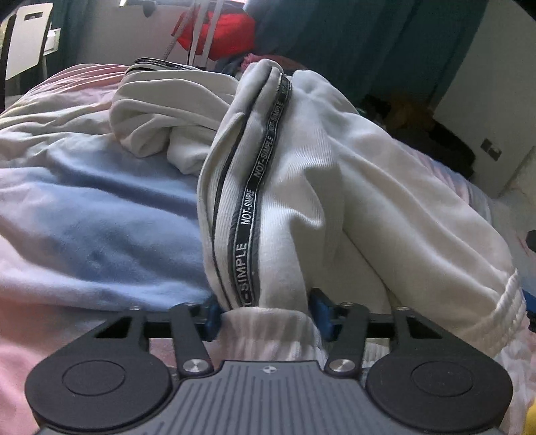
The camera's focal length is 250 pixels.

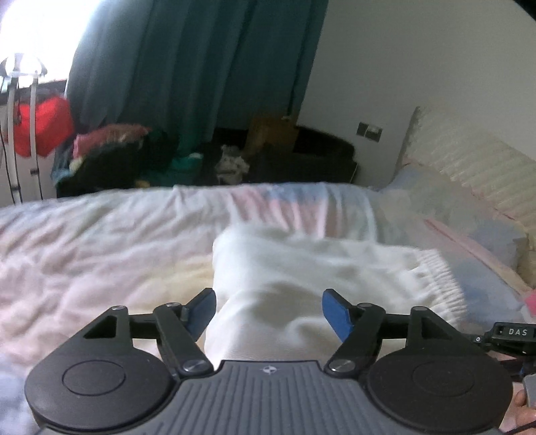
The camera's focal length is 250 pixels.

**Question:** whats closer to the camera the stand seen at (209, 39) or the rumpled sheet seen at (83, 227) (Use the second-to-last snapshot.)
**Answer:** The rumpled sheet.

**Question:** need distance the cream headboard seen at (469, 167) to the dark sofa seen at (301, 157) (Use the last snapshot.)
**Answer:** Around 0.897 m.

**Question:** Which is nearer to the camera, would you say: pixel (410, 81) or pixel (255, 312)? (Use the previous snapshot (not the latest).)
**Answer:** Pixel (255, 312).

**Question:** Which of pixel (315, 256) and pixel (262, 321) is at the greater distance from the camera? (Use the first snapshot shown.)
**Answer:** Pixel (315, 256).

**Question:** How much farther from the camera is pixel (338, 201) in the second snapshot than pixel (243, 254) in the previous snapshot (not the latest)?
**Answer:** 0.606 m.

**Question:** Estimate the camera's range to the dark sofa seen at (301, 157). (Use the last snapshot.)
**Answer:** Around 1.343 m.

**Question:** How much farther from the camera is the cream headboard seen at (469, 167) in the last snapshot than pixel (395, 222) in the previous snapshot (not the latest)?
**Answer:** 0.718 m.

